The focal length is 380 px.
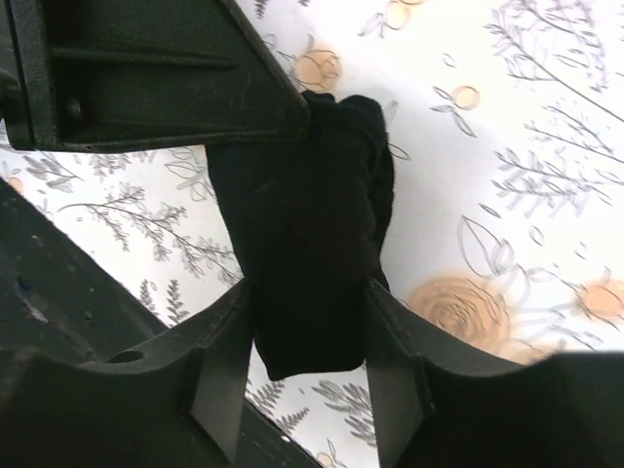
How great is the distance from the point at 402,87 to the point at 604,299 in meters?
0.108

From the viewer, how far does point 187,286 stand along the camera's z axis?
0.200 metres

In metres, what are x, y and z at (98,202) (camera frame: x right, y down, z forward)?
(-0.116, -0.020, 0.206)

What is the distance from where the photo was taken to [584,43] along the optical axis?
4.82 inches

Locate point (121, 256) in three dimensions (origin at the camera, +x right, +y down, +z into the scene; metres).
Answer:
(-0.106, 0.010, 0.211)

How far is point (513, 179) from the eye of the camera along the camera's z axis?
0.139 metres

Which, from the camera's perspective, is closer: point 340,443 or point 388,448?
point 388,448

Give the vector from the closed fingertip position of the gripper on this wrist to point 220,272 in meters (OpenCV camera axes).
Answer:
(-0.044, -0.002, 0.042)

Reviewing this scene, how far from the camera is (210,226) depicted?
0.612 ft

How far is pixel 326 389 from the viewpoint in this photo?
187 mm

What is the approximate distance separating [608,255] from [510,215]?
0.116 feet

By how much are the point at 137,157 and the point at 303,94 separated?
95mm

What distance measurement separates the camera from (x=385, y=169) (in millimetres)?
146

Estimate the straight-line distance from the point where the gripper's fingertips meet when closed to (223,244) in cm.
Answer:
5.8

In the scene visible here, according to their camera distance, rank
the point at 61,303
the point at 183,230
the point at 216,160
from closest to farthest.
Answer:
1. the point at 216,160
2. the point at 183,230
3. the point at 61,303

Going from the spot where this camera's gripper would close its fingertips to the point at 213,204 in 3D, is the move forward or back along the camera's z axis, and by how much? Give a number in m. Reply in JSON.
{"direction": "forward", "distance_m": 0.034}

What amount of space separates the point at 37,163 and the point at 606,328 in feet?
0.936

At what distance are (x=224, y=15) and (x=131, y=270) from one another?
15.4 cm

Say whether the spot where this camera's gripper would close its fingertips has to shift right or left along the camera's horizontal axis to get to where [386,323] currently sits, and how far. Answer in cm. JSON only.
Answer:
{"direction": "right", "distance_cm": 2.1}

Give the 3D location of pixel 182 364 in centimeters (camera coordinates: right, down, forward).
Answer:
(-2.3, 2.3, 6.9)

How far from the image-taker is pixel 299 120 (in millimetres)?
128

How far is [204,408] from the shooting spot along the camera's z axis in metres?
0.077

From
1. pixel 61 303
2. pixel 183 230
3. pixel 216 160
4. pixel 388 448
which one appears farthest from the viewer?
pixel 61 303

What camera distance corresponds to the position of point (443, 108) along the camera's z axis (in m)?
0.141

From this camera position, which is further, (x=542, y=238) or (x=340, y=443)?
(x=340, y=443)

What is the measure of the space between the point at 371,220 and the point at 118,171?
0.459ft
